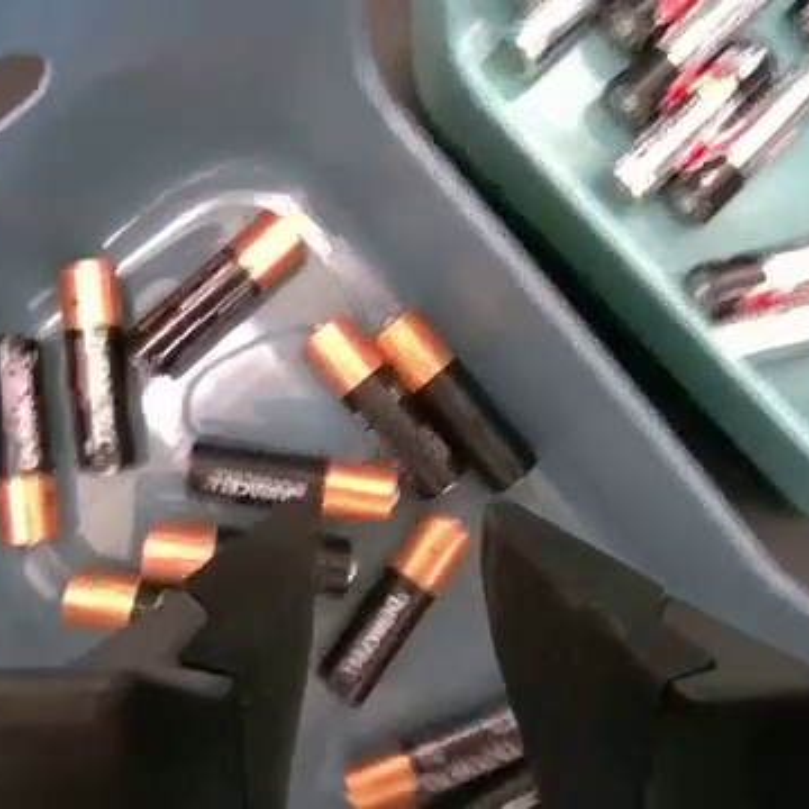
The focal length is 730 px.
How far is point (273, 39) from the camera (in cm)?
13.5
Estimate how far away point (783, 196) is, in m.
0.19
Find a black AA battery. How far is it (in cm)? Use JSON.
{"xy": [457, 405], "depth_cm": 17.2}
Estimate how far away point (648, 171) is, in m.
0.18
